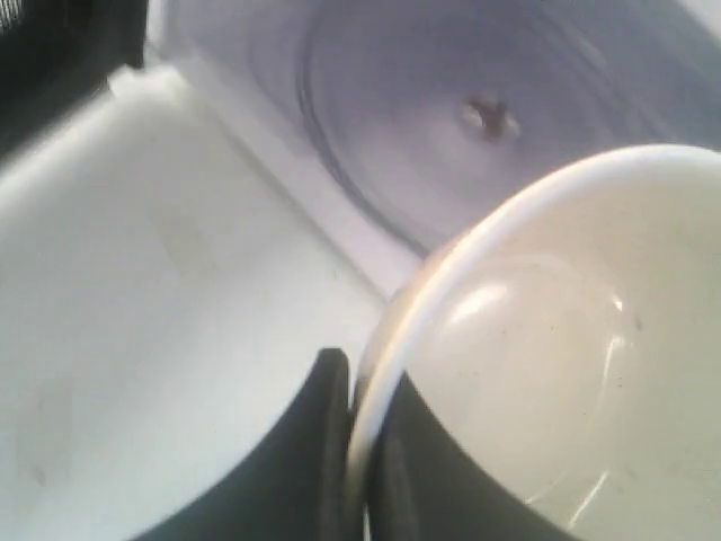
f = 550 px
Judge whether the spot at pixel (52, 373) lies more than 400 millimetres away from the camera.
no
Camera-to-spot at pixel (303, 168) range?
Its depth is about 315 millimetres.
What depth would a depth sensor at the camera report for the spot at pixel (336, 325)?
Depth: 284 millimetres.
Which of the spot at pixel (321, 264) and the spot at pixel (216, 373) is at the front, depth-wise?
The spot at pixel (216, 373) is closer.
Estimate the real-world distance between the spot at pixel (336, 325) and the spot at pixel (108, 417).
Around 110 millimetres.
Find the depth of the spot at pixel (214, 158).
That's 304 millimetres.
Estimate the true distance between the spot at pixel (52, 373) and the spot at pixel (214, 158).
My estimate is 134 millimetres.
